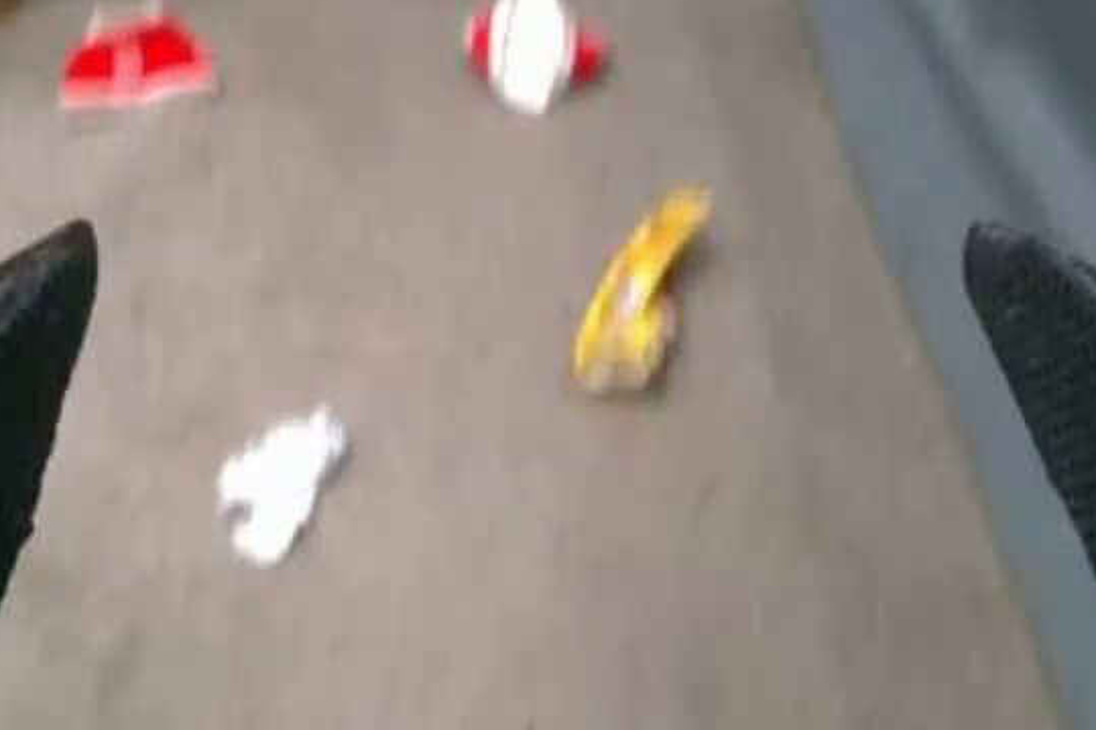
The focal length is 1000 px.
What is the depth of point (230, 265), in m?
0.830
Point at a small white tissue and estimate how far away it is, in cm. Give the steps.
Pixel: (267, 484)
Opposite edges: (233, 544), (321, 407)
Span in the image = √((321 − 233)² + (544 − 407)²) = 163 px
True span ≈ 10.5 cm
Depth = focal length × true span / span in the image = 1000 × 10.5 / 163 = 64.4 cm
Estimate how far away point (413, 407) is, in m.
0.709
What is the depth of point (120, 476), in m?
0.663
